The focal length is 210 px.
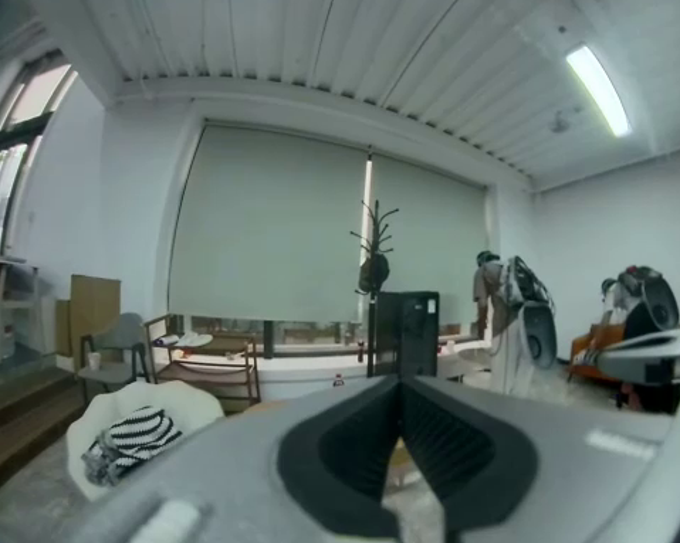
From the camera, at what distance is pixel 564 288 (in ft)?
6.247

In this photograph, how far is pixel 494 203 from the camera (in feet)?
7.205

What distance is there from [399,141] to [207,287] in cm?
219.7

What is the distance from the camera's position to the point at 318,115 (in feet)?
5.603

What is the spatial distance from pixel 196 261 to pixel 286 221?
80.6 centimetres

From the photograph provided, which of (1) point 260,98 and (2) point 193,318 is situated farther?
(2) point 193,318

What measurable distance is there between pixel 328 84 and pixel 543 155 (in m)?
2.614

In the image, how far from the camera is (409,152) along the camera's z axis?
2031mm

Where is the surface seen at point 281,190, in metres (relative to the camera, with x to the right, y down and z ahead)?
(-0.524, -0.698, 1.833)

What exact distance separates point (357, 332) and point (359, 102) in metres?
2.218

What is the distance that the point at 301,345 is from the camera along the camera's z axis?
1.957m

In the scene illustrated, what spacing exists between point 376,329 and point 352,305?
1.064ft

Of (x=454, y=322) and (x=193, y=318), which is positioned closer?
(x=193, y=318)

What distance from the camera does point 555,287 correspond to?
202.7 cm

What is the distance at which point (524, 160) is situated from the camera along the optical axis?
192.8cm

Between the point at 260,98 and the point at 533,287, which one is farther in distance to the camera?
the point at 260,98

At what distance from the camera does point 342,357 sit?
191.4 centimetres

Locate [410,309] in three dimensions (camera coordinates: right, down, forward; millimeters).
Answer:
(493, 274, 1432)

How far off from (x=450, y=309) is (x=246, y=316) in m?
2.032

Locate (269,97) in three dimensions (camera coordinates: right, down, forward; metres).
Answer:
(-0.673, -1.459, 1.540)

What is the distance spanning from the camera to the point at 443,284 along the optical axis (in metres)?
2.129
